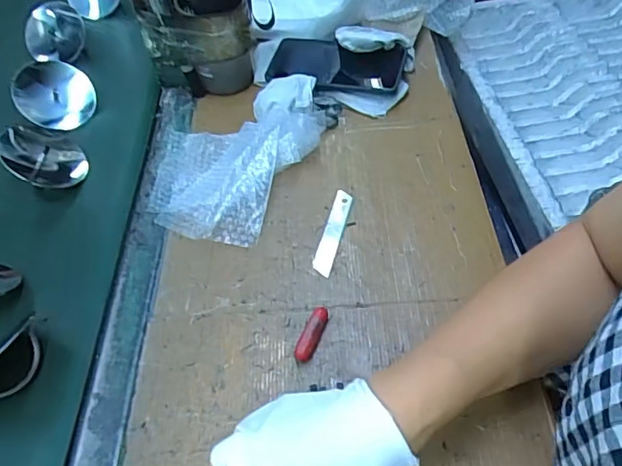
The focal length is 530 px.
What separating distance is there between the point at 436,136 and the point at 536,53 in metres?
0.355

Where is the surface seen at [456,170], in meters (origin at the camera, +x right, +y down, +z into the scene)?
(0.153, -0.066, 0.551)

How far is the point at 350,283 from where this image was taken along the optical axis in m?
0.469

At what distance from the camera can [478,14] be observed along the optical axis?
2.887ft

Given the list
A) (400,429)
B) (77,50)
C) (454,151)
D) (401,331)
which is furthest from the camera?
(77,50)

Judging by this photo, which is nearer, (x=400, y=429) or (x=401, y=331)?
(x=400, y=429)

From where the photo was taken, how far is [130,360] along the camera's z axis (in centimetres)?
43.5

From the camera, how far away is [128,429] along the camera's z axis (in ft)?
1.305

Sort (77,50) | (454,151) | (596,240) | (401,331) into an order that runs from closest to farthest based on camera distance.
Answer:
(596,240), (401,331), (454,151), (77,50)

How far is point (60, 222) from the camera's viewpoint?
1.779 ft

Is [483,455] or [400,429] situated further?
[483,455]

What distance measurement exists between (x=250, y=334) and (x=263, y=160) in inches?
7.05

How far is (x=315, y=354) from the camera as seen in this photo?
42.9 centimetres

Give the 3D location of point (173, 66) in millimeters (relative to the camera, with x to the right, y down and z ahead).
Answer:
(-162, -198, 634)

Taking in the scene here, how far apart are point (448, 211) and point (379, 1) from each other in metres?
0.399

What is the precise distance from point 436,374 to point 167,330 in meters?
0.240

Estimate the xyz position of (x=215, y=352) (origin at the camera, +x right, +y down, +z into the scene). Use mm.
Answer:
(-78, 98, 436)

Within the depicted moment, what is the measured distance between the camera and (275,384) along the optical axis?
1.354 feet

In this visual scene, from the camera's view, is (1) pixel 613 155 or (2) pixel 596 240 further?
(1) pixel 613 155

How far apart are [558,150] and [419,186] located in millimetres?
273

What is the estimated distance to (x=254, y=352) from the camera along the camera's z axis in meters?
0.434

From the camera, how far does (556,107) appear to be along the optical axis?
0.745 metres

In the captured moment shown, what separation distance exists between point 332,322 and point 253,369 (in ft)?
0.247
